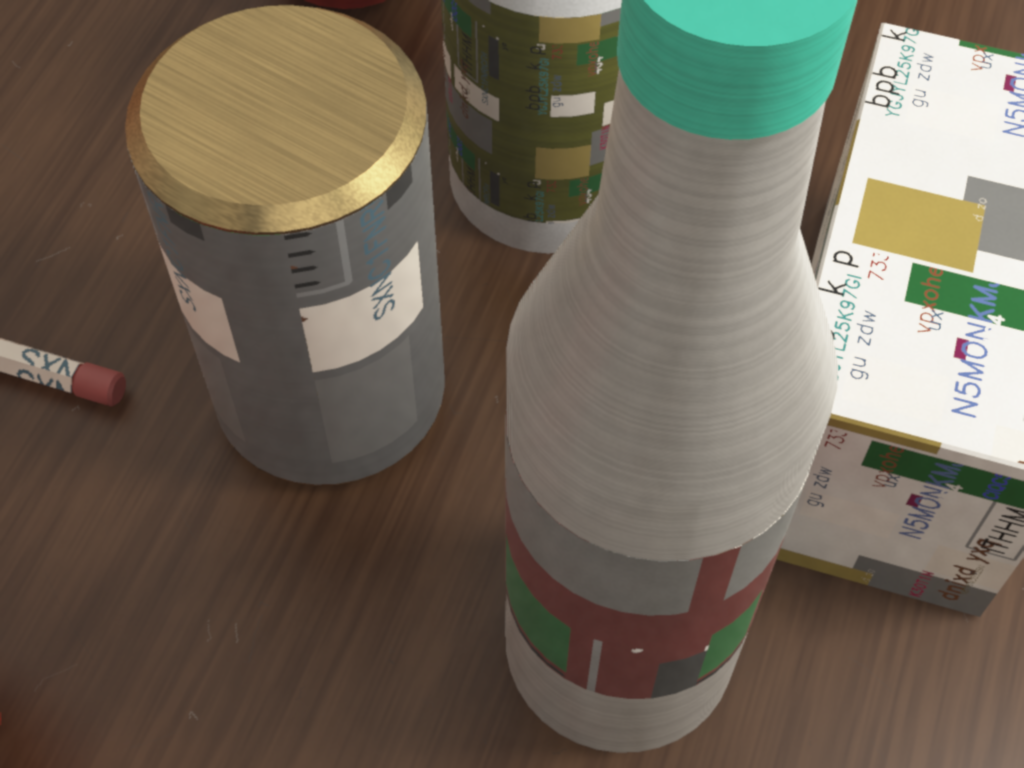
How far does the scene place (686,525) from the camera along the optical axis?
10.00 inches

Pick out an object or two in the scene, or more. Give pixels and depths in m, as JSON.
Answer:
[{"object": "can", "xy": [298, 235], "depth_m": 0.304}]

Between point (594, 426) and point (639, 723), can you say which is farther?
point (639, 723)

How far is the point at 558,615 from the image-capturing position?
306mm

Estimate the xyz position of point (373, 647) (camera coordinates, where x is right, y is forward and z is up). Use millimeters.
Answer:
(-36, 379, -69)

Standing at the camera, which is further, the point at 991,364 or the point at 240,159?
the point at 991,364

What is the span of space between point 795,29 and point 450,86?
24.5cm

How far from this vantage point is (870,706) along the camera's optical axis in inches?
14.61

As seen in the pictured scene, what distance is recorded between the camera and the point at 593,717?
13.61 inches

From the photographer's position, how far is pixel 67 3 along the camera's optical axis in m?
0.501

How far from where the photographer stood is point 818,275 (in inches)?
13.67

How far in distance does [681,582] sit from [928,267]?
4.70 inches

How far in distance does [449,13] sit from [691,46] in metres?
0.219

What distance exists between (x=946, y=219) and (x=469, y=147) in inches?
5.47

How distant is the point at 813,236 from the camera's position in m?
0.450

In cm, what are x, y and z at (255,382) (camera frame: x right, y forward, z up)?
(-6.3, 35.6, 0.0)

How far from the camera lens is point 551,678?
1.113 ft

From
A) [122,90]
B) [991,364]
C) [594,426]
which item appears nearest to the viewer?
[594,426]
